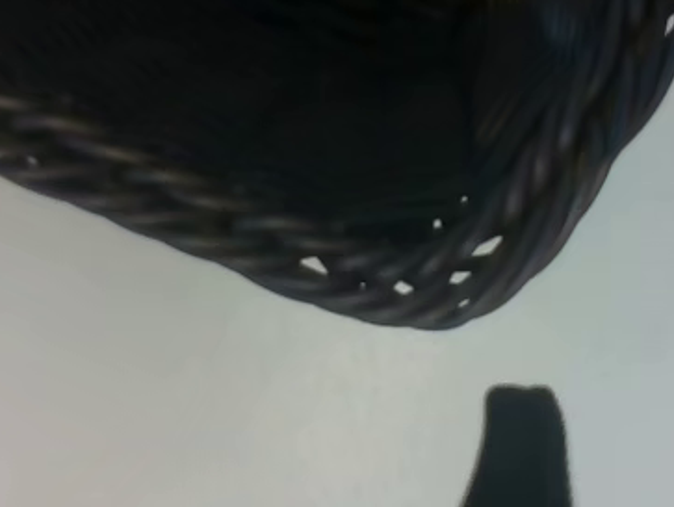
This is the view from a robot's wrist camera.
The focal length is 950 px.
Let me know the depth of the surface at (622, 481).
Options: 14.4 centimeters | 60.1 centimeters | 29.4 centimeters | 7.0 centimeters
29.4 centimeters
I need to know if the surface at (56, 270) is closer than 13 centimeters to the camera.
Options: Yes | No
No
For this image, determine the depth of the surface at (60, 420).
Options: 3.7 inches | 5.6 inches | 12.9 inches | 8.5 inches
12.9 inches
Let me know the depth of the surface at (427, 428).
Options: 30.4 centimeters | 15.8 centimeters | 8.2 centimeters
30.4 centimeters
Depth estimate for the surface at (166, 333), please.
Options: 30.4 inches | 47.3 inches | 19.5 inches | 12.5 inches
12.5 inches
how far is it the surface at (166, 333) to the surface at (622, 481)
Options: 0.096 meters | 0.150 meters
0.150 meters
